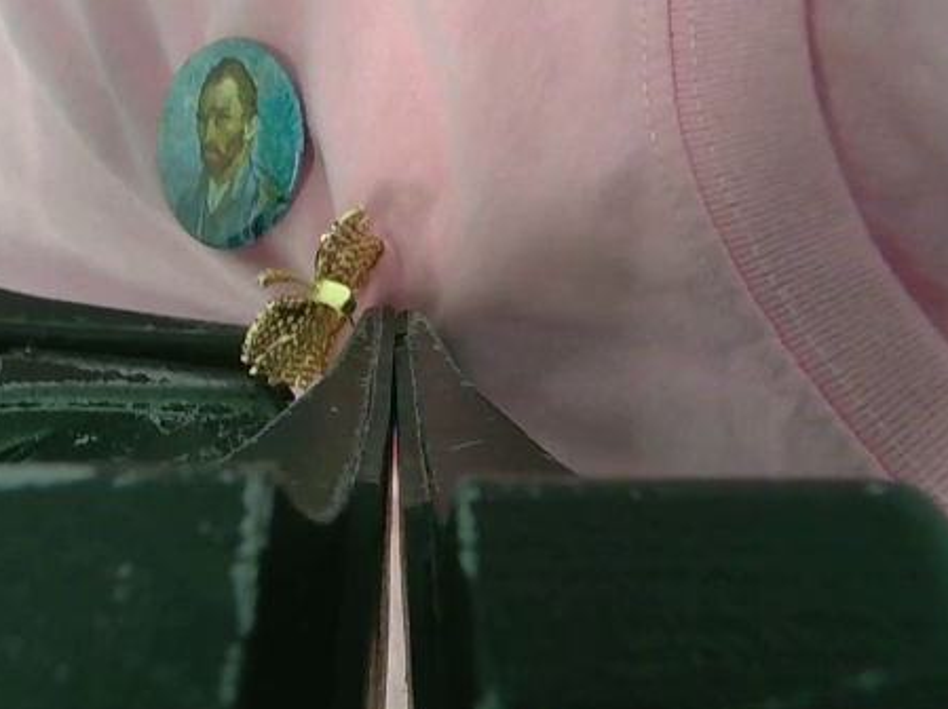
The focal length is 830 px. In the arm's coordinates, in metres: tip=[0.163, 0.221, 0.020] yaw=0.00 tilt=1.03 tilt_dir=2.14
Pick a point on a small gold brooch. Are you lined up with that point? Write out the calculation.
Small gold brooch: at (292, 338)
Going straight down, the gripper lands at: (408, 329)
Offset right in the image ~ -0.009 m
Offset up in the image ~ 0.000 m
Image right, in the arm's axes = (cos(yaw), sin(yaw)) = (cos(0.00), sin(0.00)) = (1.000, 0.000)
Image up, in the arm's axes = (-sin(yaw), cos(yaw)) = (0.000, 1.000)
Move = offset right * image right + offset up * image up = -0.009 * (1.000, 0.000) + 0.000 * (0.000, 1.000) = (-0.009, 0.000) m
New position = tip + move = (0.163, 0.221) + (-0.009, 0.000) = (0.154, 0.221) m
Distance to move = sqrt((-0.009)**2 + 0.000**2) = 0.009 m
Lined up (within 0.02 m)? 0.009 < 0.02, so yes
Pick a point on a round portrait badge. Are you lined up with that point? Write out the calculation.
Round portrait badge: at (231, 133)
Going straight down, the gripper lands at: (408, 329)
Offset right in the image ~ -0.045 m
Offset up in the image ~ 0.037 m
Image right, in the arm's axes = (cos(yaw), sin(yaw)) = (cos(0.00), sin(0.00)) = (1.000, 0.000)
Image up, in the arm's axes = (-sin(yaw), cos(yaw)) = (0.000, 1.000)
Move = offset right * image right + offset up * image up = -0.045 * (1.000, 0.000) + 0.037 * (0.000, 1.000) = (-0.045, 0.037) m
New position = tip + move = (0.163, 0.221) + (-0.045, 0.037) = (0.118, 0.258) m
Distance to move = sqrt((-0.045)**2 + 0.037**2) = 0.058 m
Lined up (within 0.02 m)? 0.058 >= 0.02, so no
